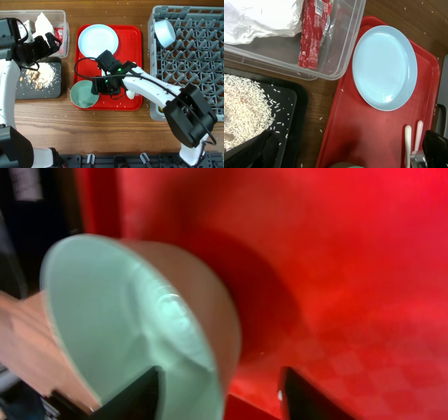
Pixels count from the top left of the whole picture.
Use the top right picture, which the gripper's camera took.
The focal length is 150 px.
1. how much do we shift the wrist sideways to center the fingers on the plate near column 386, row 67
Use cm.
8.2 cm right
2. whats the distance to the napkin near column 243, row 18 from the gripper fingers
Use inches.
8.2 in
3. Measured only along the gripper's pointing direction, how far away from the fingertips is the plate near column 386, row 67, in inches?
10.3 in
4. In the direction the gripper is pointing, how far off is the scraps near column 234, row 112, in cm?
10.1 cm
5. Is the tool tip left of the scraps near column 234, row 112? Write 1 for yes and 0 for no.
0
